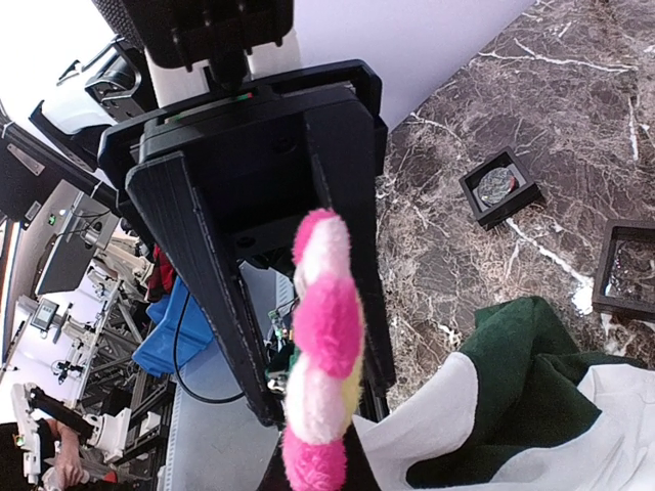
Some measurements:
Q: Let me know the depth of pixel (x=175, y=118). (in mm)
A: Approximately 106mm.
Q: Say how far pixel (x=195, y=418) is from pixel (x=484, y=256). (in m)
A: roughly 0.553m
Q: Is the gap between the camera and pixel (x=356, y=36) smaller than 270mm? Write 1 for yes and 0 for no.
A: 0
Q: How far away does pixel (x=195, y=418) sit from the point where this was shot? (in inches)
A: I'd say 22.2in.
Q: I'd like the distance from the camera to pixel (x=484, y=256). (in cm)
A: That's 30.8cm.
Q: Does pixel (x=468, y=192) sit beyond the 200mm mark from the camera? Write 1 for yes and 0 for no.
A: 1
